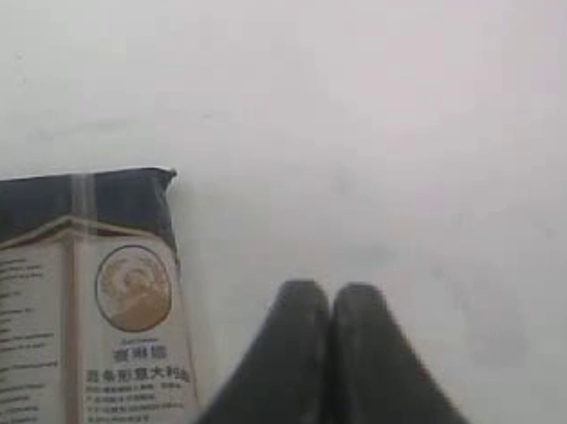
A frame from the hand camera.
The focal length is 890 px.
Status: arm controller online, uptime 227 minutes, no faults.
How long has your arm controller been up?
227 minutes
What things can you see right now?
A printed packet, gripper fingers, a pale surface
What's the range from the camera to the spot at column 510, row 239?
42.9 cm
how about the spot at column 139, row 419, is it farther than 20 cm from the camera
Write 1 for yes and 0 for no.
1
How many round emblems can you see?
I can see one round emblem.
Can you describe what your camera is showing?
A dark blue and beige packet with Chinese writing lies at the left on a whitish surface, with two blurry dark gripper tips at the bottom.
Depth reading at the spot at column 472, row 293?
40.5 cm
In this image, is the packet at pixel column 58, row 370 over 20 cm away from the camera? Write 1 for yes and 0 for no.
1
